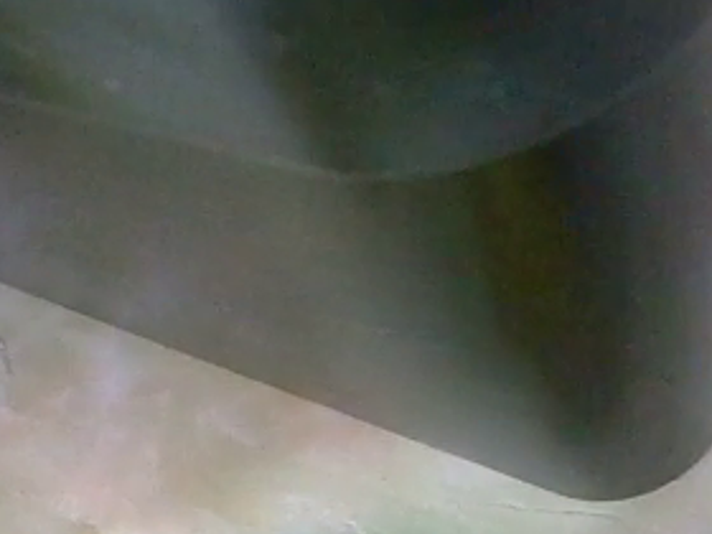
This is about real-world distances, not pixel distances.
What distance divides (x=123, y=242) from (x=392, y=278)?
3.2cm

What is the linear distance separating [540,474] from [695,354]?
2.4cm

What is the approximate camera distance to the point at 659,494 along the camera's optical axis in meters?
0.099

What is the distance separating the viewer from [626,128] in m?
0.053

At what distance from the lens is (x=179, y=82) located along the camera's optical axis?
4.8 centimetres

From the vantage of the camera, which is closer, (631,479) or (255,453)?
(631,479)

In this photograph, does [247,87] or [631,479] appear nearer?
[247,87]

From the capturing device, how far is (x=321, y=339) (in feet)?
0.289

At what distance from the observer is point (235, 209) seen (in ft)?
0.222

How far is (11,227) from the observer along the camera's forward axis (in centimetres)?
10.3

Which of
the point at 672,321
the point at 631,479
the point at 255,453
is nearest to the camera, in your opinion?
the point at 672,321

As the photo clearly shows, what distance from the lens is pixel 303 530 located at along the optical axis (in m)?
0.110

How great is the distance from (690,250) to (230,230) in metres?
0.032

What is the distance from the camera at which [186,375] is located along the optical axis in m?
0.123

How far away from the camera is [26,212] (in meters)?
0.094

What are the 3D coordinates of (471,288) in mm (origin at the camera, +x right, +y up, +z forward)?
(7, -1, 64)

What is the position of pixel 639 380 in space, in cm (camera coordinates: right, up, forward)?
(2.2, -0.9, 7.7)

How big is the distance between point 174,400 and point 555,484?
0.049 meters

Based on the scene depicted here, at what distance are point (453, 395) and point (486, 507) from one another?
0.079ft

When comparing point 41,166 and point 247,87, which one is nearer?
point 247,87

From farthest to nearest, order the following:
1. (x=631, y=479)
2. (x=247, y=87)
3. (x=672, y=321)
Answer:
(x=631, y=479), (x=672, y=321), (x=247, y=87)

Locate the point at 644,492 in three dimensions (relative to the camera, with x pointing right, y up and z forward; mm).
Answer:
(29, -22, 99)
